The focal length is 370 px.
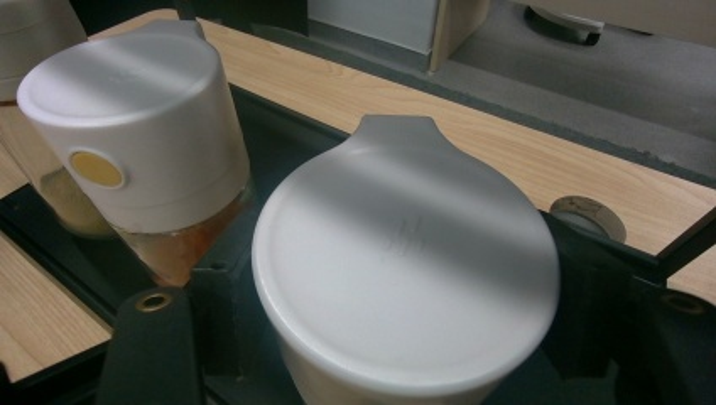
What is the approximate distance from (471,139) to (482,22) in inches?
73.86

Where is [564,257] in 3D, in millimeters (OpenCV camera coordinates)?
(44, 12, 77)

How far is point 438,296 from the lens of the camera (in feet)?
0.224

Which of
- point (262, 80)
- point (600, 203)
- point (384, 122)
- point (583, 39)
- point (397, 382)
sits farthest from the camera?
point (583, 39)

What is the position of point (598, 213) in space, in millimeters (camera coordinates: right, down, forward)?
(195, 9, 295)

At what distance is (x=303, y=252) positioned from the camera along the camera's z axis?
0.240 ft

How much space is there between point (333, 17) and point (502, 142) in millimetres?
1610

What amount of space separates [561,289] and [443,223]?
0.029 m

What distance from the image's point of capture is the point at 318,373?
0.063m

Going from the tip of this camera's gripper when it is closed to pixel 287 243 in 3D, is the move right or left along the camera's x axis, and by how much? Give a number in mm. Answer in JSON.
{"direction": "left", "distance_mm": 23}

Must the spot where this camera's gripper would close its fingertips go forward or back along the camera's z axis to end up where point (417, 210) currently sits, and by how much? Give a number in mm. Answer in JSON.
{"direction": "back", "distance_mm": 32}

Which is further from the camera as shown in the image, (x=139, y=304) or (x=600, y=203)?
(x=600, y=203)

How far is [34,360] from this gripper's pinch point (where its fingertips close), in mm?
255

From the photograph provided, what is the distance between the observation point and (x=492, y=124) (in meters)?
0.377

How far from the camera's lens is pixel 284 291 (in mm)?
68

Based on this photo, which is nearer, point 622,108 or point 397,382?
point 397,382

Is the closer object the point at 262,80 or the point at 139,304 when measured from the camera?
the point at 139,304

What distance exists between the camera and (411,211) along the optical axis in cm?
8.0

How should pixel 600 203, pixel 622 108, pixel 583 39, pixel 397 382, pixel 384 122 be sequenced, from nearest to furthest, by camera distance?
pixel 397 382 → pixel 384 122 → pixel 600 203 → pixel 622 108 → pixel 583 39

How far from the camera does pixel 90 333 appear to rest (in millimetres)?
238

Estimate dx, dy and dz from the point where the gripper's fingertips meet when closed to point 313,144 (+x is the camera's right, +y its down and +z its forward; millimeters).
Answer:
(-50, -61, 228)

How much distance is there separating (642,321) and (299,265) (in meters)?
0.063

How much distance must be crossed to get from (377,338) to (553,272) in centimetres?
3.8

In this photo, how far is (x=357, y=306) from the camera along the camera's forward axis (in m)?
0.067

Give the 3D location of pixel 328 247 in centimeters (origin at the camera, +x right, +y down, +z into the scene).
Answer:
(-0.6, 0.9, 7.4)

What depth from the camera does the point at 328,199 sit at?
82mm
